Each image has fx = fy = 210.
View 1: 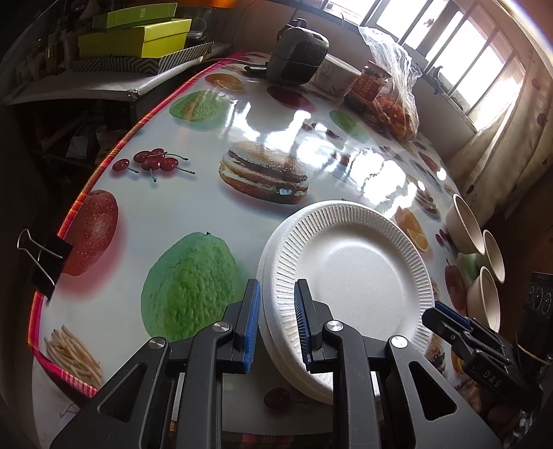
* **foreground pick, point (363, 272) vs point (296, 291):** Point (296, 291).
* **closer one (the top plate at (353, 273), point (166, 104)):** The top plate at (353, 273).
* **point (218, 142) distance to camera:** 21 cm.
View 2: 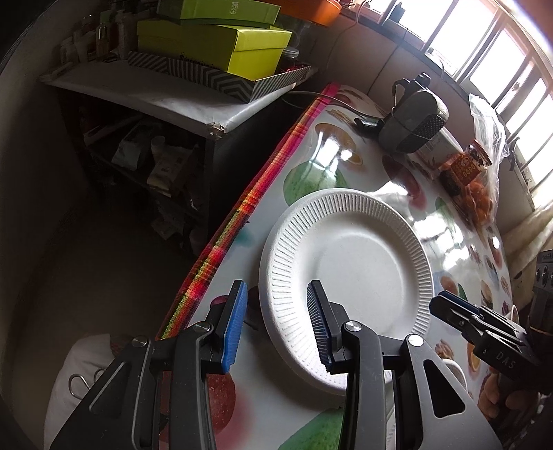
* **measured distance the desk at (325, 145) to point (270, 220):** 14 cm.
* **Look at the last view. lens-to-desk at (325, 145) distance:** 24 cm.
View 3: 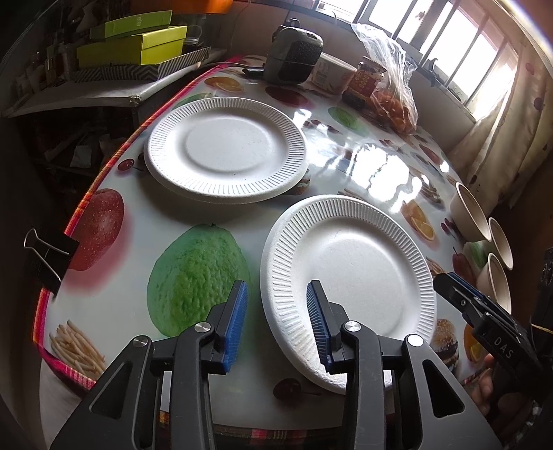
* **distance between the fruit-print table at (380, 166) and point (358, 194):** 11 cm.
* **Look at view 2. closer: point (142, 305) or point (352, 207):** Point (352, 207).
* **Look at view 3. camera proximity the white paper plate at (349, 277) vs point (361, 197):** The white paper plate at (349, 277).
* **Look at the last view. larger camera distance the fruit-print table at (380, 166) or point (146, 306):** The fruit-print table at (380, 166).
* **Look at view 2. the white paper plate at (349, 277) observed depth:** 16 cm.
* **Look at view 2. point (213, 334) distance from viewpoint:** 7 cm.
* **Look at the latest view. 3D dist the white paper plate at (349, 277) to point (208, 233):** 12 cm.
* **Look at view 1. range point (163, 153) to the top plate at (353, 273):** 21 cm.
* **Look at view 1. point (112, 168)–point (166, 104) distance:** 13 cm.
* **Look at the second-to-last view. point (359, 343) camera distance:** 6 cm.
